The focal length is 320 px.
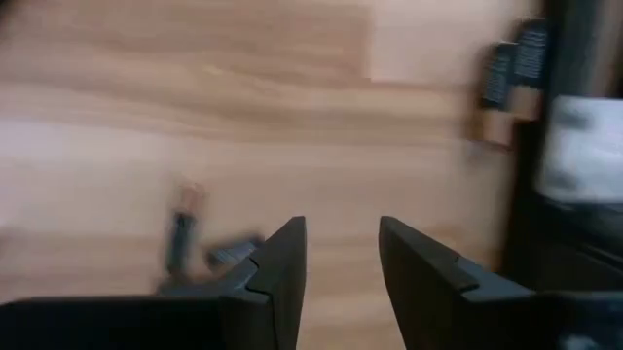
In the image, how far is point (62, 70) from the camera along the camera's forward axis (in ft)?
0.453

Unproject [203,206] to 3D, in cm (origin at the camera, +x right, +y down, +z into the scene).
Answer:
(-5.8, 1.5, 16.2)

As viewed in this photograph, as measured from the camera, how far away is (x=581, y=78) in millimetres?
168

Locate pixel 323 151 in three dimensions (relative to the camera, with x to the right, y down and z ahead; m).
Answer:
(0.004, -0.014, 0.168)

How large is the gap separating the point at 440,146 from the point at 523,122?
4.8 centimetres

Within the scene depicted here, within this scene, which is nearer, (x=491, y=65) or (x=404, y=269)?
(x=404, y=269)

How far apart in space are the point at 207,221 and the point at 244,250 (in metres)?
0.025

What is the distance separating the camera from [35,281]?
0.503 ft

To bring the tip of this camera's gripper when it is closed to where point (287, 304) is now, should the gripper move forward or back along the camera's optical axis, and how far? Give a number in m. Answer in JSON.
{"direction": "back", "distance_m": 0.039}

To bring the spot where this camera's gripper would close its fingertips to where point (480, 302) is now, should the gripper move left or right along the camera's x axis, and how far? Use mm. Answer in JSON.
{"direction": "right", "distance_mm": 17}

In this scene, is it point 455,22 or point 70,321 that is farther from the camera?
point 455,22

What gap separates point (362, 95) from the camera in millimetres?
166

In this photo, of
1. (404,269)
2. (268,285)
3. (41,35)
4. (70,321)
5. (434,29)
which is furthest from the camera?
(434,29)

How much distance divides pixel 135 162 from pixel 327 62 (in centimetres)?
10.6

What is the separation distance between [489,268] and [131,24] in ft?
0.794

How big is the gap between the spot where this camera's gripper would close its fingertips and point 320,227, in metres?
0.068

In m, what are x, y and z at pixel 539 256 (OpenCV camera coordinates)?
(0.106, 0.038, 0.149)

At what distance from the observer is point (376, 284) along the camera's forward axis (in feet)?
0.624

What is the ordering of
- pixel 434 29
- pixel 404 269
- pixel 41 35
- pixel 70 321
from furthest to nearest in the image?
pixel 434 29 > pixel 41 35 > pixel 404 269 > pixel 70 321

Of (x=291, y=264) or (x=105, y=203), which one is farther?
(x=105, y=203)

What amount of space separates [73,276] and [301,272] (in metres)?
0.139

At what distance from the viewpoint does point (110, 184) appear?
0.496 ft

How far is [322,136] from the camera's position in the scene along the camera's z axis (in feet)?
0.545

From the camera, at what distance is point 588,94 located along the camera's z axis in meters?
0.169

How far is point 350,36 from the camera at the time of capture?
0.159 m

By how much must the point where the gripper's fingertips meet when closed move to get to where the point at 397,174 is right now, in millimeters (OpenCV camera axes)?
(36, -20, 69)

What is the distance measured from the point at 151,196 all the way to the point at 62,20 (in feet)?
0.277
